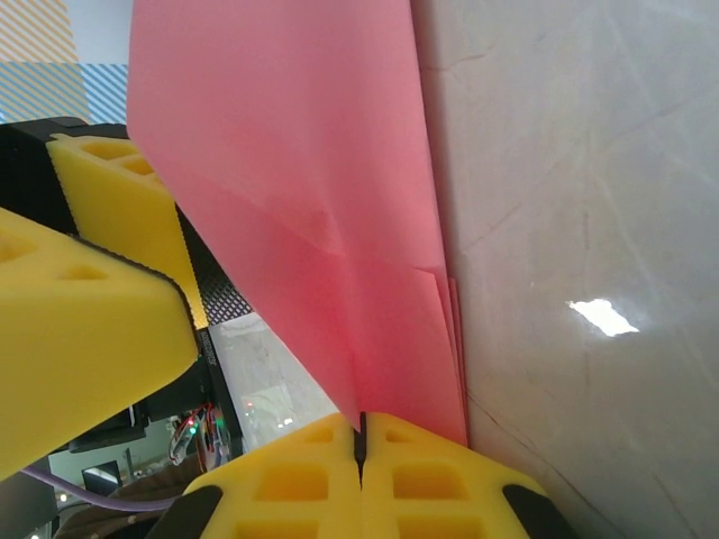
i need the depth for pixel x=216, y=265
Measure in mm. approximately 96 mm
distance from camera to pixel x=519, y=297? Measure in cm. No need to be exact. approximately 6 cm
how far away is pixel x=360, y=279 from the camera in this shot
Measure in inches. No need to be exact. approximately 4 in
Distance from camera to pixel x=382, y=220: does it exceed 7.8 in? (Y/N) N
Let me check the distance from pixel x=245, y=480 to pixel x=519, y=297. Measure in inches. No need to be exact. approximately 2 in
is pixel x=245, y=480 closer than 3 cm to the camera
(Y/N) N
